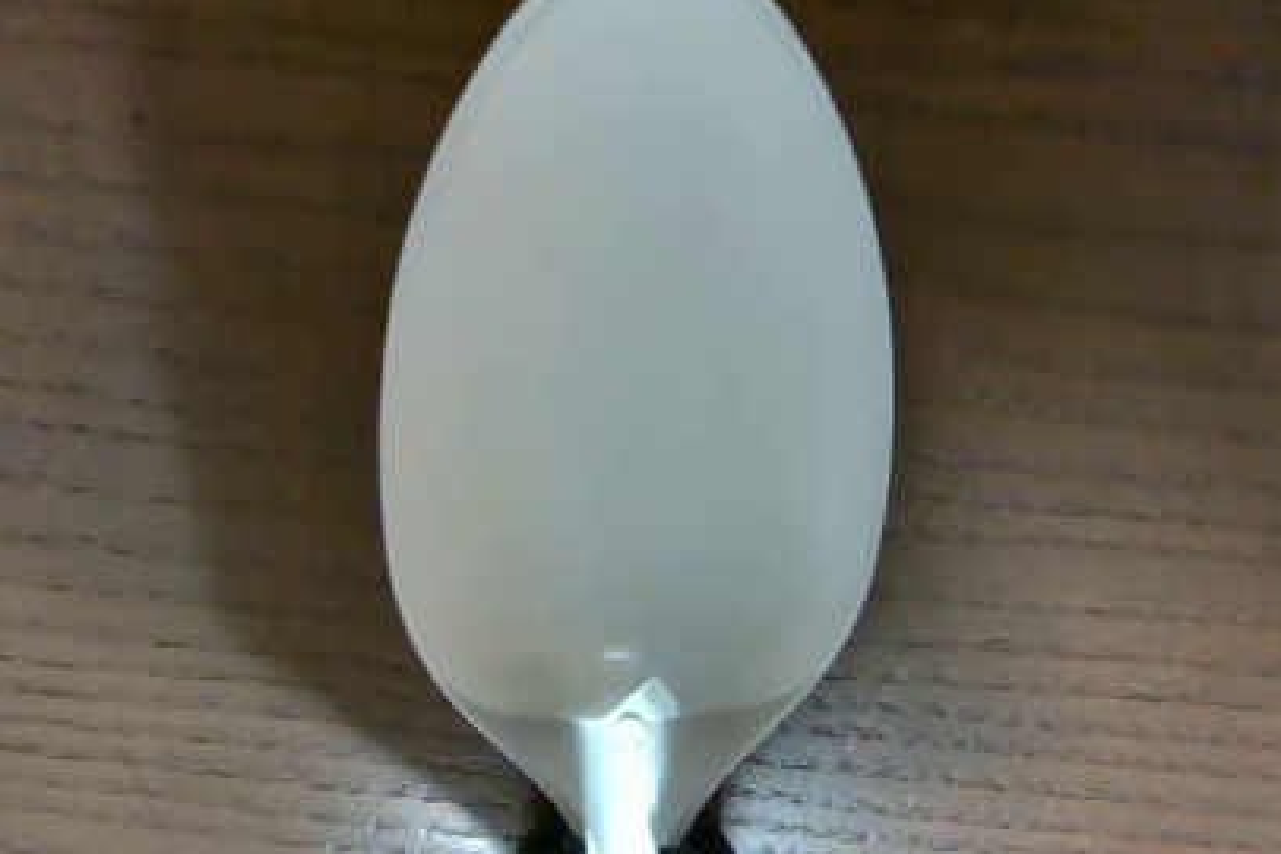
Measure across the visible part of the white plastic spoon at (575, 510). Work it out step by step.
Actual span ≈ 3.7 cm
Endpoints: (384, 510), (884, 510)
Apparent span = 884 - 384 = 500 px
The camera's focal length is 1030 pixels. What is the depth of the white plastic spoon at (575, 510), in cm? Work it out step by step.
Distance = focal length × actual span / apparent span = 1030 × 3.7 / 500 = 7.6 cm
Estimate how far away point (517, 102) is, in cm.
6.5
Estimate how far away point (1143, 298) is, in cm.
7.4
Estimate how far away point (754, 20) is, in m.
0.064
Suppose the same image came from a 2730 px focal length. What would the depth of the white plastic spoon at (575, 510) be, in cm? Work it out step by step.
Distance = focal length × actual span / apparent span = 2730 × 3.7 / 500 = 20.2 cm
